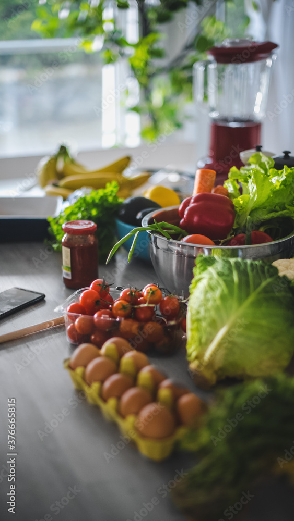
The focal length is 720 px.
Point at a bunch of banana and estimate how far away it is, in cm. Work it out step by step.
Pixel: (83, 176)
Edge pixels: (39, 173), (147, 180)
Size in pixels = sqrt((147 - 39)^2 + (180 - 173)^2) = 108 px
Actual size: about 23.8 cm
Distance = focal length * actual size / size in pixels = 720 * 23.8 / 108 = 158.7 cm
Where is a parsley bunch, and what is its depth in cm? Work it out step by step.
Pixel: (92, 212)
Edge pixels: (51, 242), (121, 200)
Size in pixels = sqrt((121 - 51)^2 + (242 - 200)^2) = 82 px
Actual size: about 13.8 cm
Distance = focal length * actual size / size in pixels = 720 * 13.8 / 82 = 121.2 cm
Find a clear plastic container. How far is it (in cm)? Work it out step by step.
Pixel: (119, 329)
Edge pixels: (54, 310), (184, 340)
Size in pixels = sqrt((184 - 54)^2 + (340 - 310)^2) = 133 px
Actual size: about 16.8 cm
Distance = focal length * actual size / size in pixels = 720 * 16.8 / 133 = 90.9 cm
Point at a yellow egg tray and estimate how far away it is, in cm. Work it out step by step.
Pixel: (129, 421)
Edge pixels: (66, 359), (174, 448)
Size in pixels = sqrt((174 - 66)^2 + (448 - 359)^2) = 140 px
Actual size: about 14.8 cm
Distance = focal length * actual size / size in pixels = 720 * 14.8 / 140 = 76.1 cm
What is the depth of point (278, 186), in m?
1.01
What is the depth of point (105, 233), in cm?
120.7
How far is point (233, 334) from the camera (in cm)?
81.9
